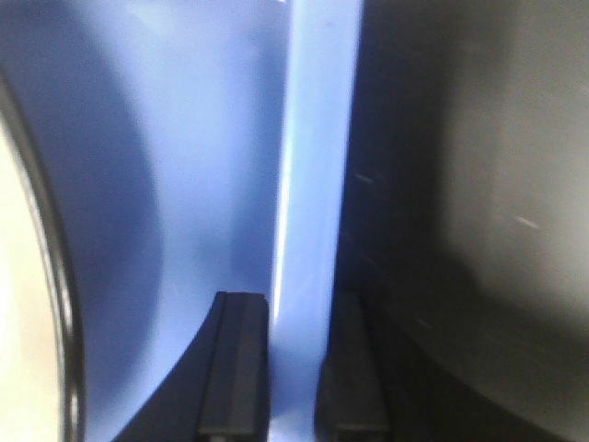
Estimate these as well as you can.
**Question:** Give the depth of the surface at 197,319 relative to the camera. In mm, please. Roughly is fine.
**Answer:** About 132 millimeters.

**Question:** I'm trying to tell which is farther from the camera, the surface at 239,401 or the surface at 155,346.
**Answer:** My answer is the surface at 155,346.

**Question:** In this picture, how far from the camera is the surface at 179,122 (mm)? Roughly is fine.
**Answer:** 125 millimeters or so.

